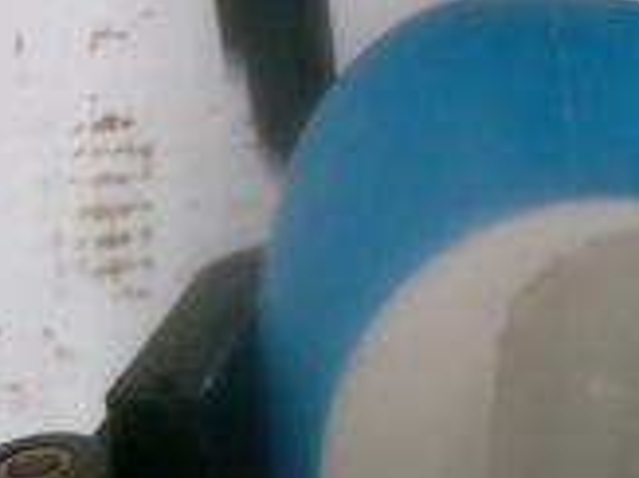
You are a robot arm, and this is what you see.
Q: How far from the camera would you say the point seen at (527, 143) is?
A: The camera is 7.1 centimeters from the point seen at (527, 143).
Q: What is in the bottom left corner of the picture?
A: A round dark part with a brassy ring
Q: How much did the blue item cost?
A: The photo gives no way to tell what it cost.
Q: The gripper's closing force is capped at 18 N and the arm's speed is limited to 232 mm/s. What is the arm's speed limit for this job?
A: 232 mm/s
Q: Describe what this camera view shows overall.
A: A blurry close-up shows a rounded blue shape with a pale grey area inside it, filling much of the right side. Black parts sit to its left, and the background is a whitish surface with rows of brown smudges.
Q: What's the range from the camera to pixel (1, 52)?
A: 35.1 centimeters from the camera.
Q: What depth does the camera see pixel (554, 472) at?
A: Depth: 6.0 centimeters.
